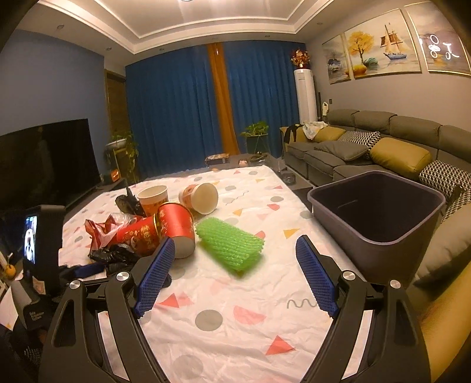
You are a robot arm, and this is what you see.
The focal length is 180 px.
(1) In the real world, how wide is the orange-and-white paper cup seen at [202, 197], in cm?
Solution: The estimated width of the orange-and-white paper cup seen at [202, 197] is 6.1 cm.
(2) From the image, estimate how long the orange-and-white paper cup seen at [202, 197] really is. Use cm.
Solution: The estimated length of the orange-and-white paper cup seen at [202, 197] is 9.3 cm.
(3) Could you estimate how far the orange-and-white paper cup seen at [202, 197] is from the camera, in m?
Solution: Seen from the camera, the orange-and-white paper cup seen at [202, 197] lies at a depth of 0.393 m.
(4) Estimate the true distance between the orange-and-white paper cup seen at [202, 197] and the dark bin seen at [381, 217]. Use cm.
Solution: The segment joining the orange-and-white paper cup seen at [202, 197] and the dark bin seen at [381, 217] has a length of 43.8 cm.
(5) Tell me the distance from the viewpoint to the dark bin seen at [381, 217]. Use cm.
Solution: The distance from the camera to the dark bin seen at [381, 217] is 33.3 cm.
